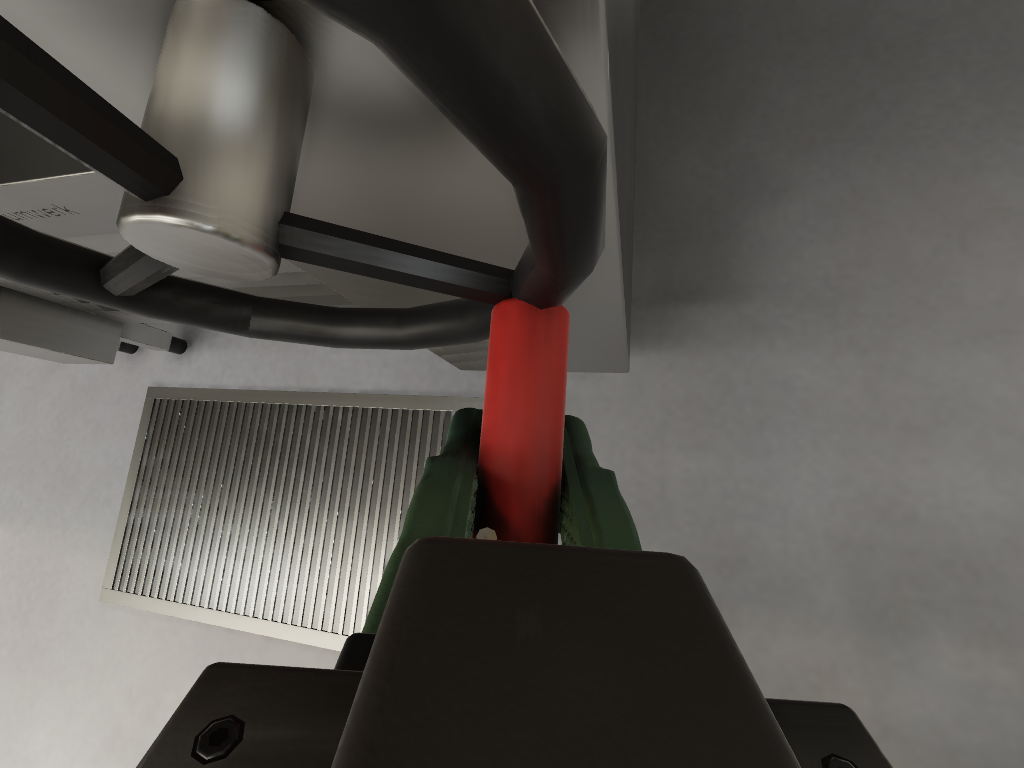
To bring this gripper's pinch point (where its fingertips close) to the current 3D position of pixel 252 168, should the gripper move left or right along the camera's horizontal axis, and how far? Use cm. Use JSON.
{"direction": "left", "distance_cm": 6.0}

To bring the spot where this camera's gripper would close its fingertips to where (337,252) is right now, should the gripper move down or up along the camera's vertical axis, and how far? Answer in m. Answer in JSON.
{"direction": "up", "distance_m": 0.051}

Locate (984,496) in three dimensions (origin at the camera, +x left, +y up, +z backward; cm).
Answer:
(-47.3, -11.3, -45.7)

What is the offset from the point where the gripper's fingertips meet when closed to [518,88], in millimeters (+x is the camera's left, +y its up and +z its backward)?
(1, 55, 110)

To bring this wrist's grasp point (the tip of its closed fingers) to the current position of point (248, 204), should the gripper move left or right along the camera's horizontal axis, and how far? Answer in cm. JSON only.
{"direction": "left", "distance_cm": 6.0}

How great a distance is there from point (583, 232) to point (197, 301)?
152 mm

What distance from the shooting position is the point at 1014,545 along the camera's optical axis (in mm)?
444

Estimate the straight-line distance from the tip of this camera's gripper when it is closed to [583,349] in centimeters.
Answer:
22.5

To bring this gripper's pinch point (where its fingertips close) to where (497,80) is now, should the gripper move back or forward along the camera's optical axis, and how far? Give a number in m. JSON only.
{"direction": "back", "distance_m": 0.112}

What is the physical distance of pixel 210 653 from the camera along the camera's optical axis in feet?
2.117

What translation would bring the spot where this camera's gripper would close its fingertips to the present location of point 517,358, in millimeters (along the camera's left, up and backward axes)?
(1, 25, 43)

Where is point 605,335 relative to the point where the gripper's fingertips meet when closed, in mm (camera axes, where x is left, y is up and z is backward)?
(-67, 54, -171)

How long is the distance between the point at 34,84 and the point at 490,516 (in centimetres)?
11.5

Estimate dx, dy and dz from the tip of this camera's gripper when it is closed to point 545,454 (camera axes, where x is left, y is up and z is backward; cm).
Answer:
(-0.7, -0.1, 4.6)

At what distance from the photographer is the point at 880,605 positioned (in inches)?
18.16

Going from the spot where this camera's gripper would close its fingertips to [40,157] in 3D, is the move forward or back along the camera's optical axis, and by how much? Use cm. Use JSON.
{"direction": "forward", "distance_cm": 13.7}

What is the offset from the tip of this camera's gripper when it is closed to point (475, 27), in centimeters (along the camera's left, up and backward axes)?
(0.6, 5.7, 11.8)

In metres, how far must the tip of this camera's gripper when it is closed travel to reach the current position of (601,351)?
0.231

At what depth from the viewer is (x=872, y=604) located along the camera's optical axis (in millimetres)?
463
